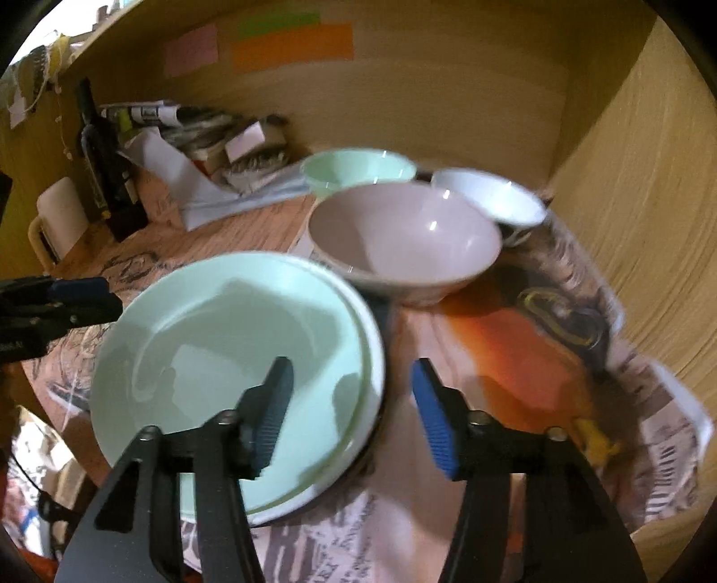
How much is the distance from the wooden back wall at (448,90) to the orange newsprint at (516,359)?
0.341 metres.

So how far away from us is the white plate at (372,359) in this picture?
0.145 metres.

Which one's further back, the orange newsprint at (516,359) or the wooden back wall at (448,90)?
The wooden back wall.

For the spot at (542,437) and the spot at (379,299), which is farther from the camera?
The spot at (379,299).

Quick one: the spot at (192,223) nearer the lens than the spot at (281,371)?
No.

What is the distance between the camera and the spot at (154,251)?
0.285 metres.

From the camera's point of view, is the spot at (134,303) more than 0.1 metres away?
Yes.

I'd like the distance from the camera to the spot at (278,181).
0.352 metres.

